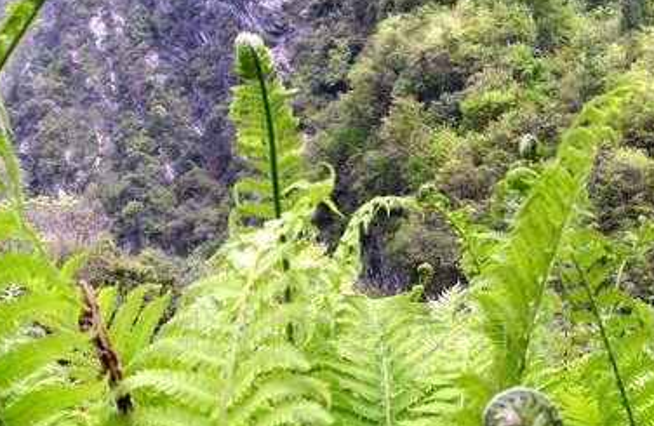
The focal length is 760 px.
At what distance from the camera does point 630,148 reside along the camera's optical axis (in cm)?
1680

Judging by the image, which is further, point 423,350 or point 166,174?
point 166,174

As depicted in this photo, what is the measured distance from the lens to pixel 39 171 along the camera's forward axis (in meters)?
35.3

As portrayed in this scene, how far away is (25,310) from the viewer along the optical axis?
1.79 ft

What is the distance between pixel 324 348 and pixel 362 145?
845 inches

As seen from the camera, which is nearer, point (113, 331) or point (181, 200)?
point (113, 331)

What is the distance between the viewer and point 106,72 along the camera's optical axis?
129 feet

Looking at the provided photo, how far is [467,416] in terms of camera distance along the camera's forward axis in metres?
0.46

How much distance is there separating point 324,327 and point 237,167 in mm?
29829

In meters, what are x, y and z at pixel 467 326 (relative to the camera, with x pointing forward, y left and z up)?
(0.95, -0.17, -0.14)

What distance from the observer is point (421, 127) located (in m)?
20.3

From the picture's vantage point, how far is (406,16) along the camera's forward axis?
25.1m

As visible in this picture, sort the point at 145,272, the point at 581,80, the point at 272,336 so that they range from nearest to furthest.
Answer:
the point at 272,336 → the point at 145,272 → the point at 581,80

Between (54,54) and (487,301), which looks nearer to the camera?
(487,301)

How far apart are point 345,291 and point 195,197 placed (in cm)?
2968

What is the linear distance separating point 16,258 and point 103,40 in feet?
142

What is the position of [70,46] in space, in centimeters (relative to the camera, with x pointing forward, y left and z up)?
(4128, 1402, 912)

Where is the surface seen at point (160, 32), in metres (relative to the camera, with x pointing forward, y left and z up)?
(39.92, 8.69, 9.41)

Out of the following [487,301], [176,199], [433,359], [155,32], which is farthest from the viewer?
[155,32]

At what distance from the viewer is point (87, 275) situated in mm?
13321

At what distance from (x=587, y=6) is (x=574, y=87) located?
16.3 ft

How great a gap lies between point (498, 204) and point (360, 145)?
21.6m

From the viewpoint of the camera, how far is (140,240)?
92.8 ft
